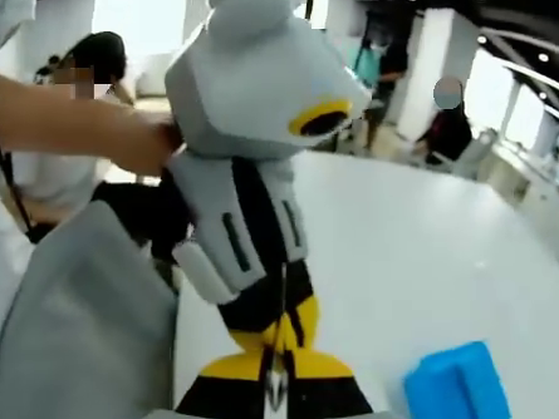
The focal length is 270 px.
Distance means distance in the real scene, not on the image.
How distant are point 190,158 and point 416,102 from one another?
4222mm

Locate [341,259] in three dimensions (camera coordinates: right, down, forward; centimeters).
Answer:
(9.7, 7.7, 40.5)

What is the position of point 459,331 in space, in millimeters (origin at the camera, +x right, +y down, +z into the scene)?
(280, 186, 311)

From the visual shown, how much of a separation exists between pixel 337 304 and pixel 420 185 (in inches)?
21.27

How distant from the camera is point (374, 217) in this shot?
0.520 m

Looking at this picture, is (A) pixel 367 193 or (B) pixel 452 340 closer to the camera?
(B) pixel 452 340

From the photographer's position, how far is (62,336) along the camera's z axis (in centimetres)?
13.8

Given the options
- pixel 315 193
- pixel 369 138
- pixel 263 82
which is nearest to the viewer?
pixel 263 82

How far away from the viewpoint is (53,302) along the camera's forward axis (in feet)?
0.468

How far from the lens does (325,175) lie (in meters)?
0.631

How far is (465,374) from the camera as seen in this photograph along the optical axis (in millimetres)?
242

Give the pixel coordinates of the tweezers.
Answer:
(275, 384)

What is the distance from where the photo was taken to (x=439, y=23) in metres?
2.525

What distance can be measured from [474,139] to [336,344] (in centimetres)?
180.6

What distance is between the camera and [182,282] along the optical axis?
31.7 centimetres

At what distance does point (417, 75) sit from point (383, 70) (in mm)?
1917

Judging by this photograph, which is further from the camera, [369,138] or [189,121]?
[369,138]

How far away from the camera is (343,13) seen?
10.448 ft
